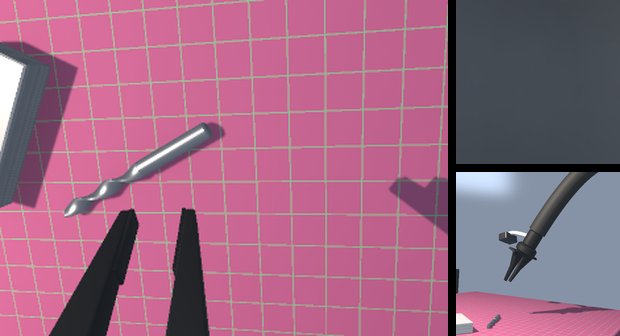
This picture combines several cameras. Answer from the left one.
* **distant one of the spot at pixel (319, 248), the spot at pixel (394, 36):** the spot at pixel (319, 248)
* **distant one of the spot at pixel (236, 219), the spot at pixel (381, 111):** the spot at pixel (236, 219)
* **depth at the spot at pixel (334, 46):** 22.0cm
* **the spot at pixel (432, 44) camera range:** 20.8cm
